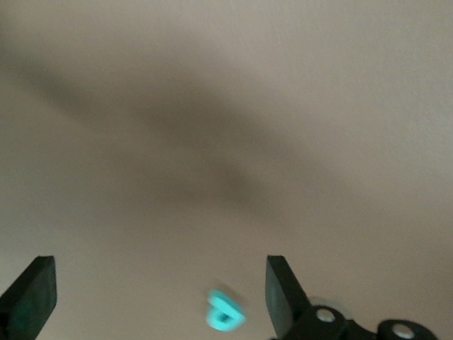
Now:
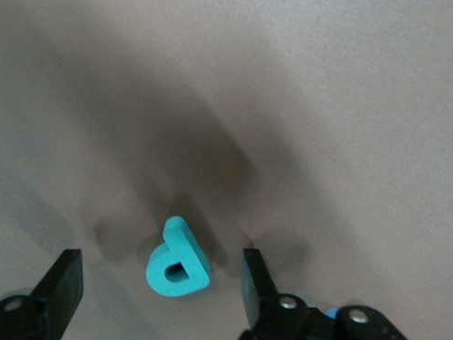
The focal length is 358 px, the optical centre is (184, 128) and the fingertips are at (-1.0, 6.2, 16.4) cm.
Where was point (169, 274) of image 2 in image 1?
[220, 318]
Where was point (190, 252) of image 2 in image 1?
[227, 307]
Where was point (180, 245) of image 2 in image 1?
[220, 304]
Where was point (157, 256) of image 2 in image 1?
[210, 311]
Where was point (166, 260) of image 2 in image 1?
[215, 312]
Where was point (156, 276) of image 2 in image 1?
[212, 321]
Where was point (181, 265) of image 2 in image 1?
[225, 314]
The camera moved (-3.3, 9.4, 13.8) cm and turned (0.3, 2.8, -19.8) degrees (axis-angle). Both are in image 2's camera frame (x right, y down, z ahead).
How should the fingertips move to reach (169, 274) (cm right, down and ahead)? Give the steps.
Same point in image 1: (220, 318)
Lens distortion: too large to triangulate
Depth ≈ 15.4 cm
Right of the camera = (x - centre x) * depth / focal length = (169 - 184) * 15.4 / 358 = -0.6 cm
Down from the camera = (y - centre y) * depth / focal length = (274 - 128) * 15.4 / 358 = 6.3 cm
Offset = (right, down, depth) - fingertips = (-0.6, 6.3, 15.4) - (-1.0, 6.2, 16.4) = (0.4, 0.1, -1.0) cm
Between the fingers? yes
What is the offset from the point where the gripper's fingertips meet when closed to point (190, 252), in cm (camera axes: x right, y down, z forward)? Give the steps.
Same point in image 1: (227, 307)
Lens distortion: small
With the camera's turn undone = (227, 307) rotated by (-0.3, -2.8, 19.8) degrees = (146, 310)
Shift in y = 310 - 252 = 58 px
Pixels from centre = 310 - 128 = 182 px
Depth = (focal length * move down - pixels from centre * move ahead) / shift = (358 * 9.4 - 182 * 13.8) / 58 = (3365.2 - 2511.6) / 58 = 853.6 / 58 = 14.7 cm
Right of the camera = (x - centre x) * depth / focal length = (190 - 184) * 14.7 / 358 = 0.2 cm
Down from the camera = (y - centre y) * depth / focal length = (252 - 128) * 14.7 / 358 = 5.1 cm
Offset = (right, down, depth) - fingertips = (0.2, 5.1, 14.7) - (-1.0, 6.2, 16.4) = (1.2, -1.1, -1.7) cm
Between the fingers? maybe
